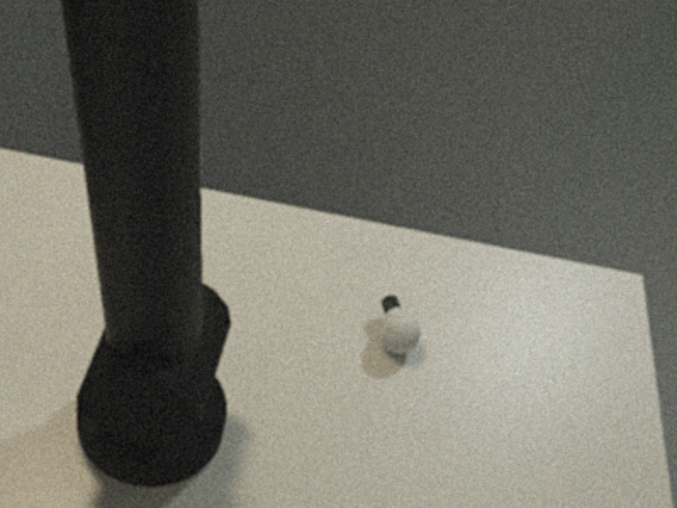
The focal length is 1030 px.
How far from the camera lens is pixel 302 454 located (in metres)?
0.857

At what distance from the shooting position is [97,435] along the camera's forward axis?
0.793 meters

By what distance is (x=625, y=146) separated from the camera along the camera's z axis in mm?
2296

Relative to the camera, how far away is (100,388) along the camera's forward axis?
28.76 inches

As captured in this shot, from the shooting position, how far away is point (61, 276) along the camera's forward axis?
0.932m

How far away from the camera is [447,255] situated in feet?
3.416
